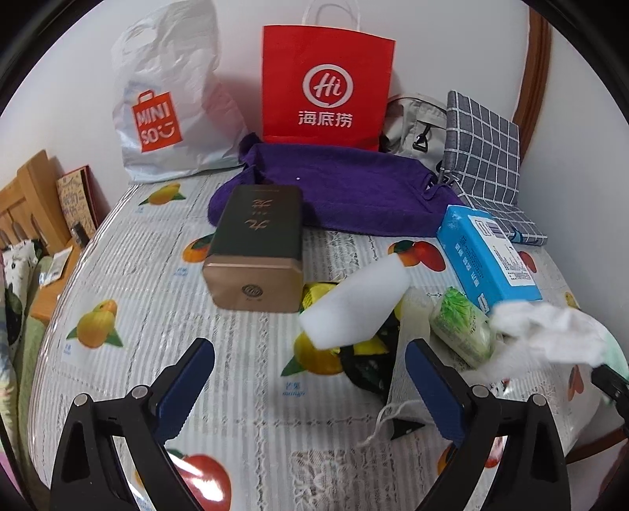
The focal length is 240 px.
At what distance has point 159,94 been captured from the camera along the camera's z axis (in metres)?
0.225

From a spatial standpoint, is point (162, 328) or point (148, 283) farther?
point (148, 283)

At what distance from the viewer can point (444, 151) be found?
36.8cm

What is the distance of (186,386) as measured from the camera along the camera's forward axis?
0.258 feet

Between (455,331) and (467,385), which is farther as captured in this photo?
(455,331)

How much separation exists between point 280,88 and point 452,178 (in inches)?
13.90

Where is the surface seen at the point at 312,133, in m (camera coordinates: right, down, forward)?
(0.005, -0.257, 0.393)

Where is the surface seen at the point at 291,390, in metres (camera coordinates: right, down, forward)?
(-0.015, 0.092, 0.173)

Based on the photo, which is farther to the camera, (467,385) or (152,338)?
(152,338)

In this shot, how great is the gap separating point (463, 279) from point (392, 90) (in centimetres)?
45.7

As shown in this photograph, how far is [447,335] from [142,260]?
34.5 cm

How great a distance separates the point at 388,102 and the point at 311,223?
0.356 meters

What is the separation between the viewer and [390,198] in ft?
1.187

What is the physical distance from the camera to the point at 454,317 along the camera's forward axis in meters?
0.194

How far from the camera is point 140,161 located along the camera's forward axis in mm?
316

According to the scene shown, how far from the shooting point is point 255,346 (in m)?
0.196

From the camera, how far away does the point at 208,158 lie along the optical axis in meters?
0.349

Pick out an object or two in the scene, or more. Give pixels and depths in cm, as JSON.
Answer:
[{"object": "purple towel", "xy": [346, 188], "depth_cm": 36.6}, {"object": "grey pouch", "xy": [416, 122], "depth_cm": 38.6}, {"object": "white foam sponge", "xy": [354, 310], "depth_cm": 14.3}, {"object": "white Miniso bag", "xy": [169, 105], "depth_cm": 24.4}, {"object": "blue tissue pack", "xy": [488, 256], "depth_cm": 21.4}, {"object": "dark tin box", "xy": [256, 247], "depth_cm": 18.5}]
